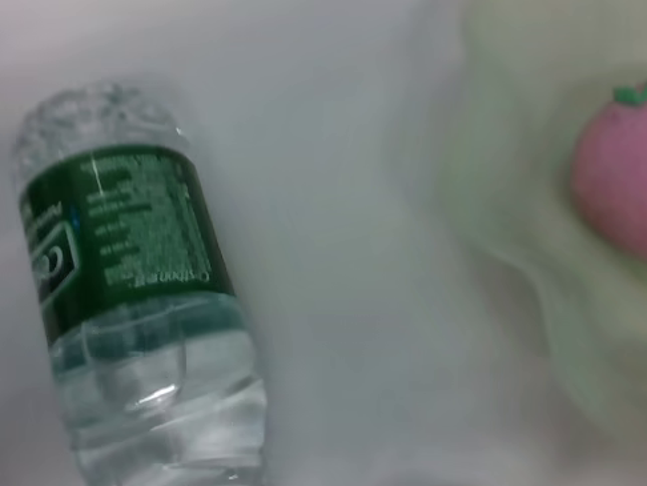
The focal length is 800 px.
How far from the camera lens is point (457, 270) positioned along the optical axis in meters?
0.29

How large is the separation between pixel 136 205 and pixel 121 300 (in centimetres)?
3.0

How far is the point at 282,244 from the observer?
0.30 m

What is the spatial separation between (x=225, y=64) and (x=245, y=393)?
0.500 feet

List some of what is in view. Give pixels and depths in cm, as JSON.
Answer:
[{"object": "bottle", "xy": [141, 345], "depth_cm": 22.6}]

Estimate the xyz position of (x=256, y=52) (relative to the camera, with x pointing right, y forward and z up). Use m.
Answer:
(-0.028, 0.332, 0.078)

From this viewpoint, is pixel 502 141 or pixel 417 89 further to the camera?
pixel 417 89

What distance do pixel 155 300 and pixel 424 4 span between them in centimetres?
18.2

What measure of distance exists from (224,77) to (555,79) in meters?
0.13

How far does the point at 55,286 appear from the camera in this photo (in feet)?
0.79

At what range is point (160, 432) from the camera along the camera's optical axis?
0.22 metres

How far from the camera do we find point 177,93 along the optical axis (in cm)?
32.6

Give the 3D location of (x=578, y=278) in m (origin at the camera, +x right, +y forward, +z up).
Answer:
(0.089, 0.283, -0.013)

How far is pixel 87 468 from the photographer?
0.736 feet

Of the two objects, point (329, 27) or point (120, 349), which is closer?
point (120, 349)

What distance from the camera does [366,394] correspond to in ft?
0.90

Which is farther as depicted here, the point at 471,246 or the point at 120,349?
the point at 471,246

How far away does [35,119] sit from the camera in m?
0.26
